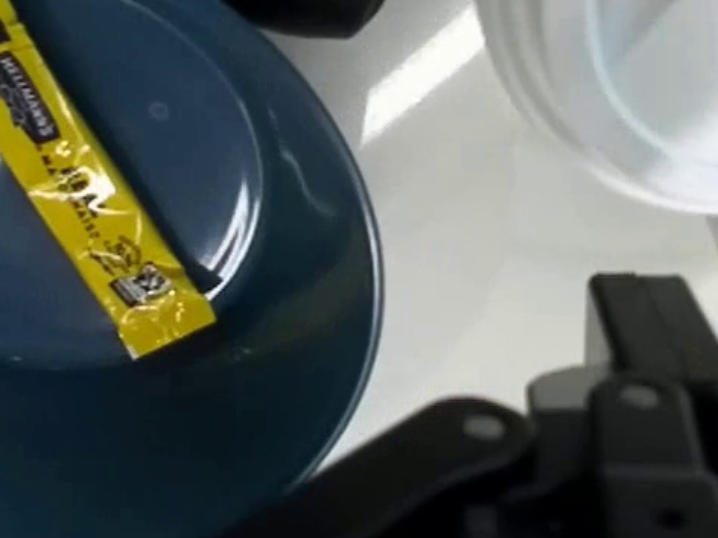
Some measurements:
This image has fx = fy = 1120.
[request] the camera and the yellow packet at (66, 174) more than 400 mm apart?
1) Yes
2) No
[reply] 2) No
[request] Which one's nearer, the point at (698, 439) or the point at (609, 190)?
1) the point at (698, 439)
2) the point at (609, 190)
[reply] 1) the point at (698, 439)
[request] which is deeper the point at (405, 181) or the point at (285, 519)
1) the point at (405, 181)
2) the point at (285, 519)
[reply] 1) the point at (405, 181)
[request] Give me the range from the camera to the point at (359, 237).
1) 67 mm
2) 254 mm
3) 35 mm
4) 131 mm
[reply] 2) 254 mm
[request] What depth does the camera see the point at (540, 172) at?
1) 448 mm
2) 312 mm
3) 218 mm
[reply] 2) 312 mm
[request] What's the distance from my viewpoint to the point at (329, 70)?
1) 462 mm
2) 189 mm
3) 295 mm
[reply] 3) 295 mm
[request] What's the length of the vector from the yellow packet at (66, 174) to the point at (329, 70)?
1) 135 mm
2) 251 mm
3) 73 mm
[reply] 3) 73 mm
